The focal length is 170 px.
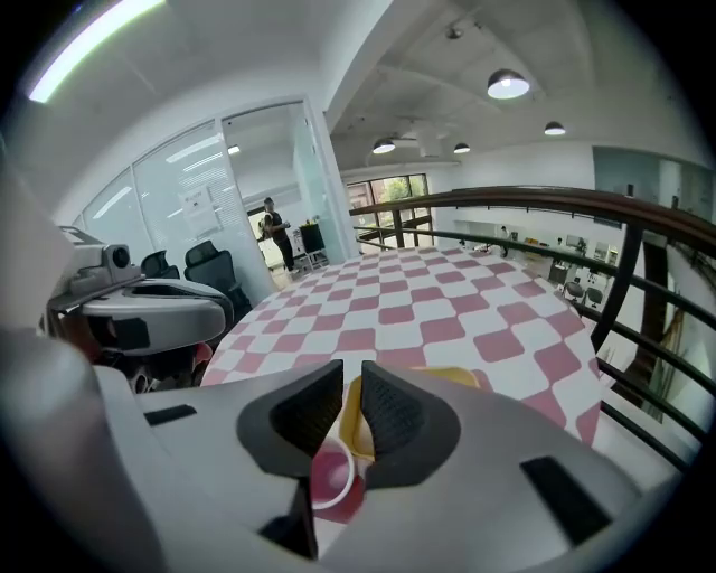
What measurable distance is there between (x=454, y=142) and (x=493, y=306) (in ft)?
24.14

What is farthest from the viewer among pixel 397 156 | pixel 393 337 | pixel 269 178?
pixel 397 156

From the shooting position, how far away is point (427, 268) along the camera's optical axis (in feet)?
1.90

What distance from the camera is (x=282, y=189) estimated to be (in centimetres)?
410.4

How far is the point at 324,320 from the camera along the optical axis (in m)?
0.46

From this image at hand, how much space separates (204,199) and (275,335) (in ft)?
5.95

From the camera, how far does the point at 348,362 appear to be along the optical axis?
31.1cm

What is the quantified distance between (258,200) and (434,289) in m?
5.06

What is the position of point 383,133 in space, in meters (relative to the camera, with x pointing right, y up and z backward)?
(0.958, 4.452, -4.149)

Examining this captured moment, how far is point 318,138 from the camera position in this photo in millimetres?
1507

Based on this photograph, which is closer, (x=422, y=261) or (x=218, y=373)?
(x=218, y=373)

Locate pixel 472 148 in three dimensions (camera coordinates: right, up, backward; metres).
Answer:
(4.375, 4.802, -4.430)

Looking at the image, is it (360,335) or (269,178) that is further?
(269,178)

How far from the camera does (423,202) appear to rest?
3.228 ft

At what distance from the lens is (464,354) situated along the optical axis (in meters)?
0.25

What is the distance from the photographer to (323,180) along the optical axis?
1770 mm

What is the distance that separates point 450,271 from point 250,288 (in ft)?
6.17

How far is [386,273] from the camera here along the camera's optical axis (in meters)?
0.63

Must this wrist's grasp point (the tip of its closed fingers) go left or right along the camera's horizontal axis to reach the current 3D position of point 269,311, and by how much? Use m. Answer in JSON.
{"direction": "left", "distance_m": 0.301}

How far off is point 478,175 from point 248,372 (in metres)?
8.05

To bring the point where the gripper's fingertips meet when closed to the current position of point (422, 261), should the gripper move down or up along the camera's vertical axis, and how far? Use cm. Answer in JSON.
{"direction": "up", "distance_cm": 13.1}

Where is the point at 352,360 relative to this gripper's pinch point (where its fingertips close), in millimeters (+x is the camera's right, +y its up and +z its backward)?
(10, -101, -205)

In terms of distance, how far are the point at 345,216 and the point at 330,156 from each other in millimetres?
708

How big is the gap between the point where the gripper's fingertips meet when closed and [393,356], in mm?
226

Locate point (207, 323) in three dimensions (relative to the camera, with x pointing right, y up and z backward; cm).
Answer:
(-9.5, -2.8, -9.1)

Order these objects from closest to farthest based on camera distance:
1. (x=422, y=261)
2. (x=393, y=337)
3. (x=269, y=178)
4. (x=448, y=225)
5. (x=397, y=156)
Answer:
(x=393, y=337), (x=422, y=261), (x=269, y=178), (x=397, y=156), (x=448, y=225)

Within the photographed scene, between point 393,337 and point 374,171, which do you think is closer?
point 393,337
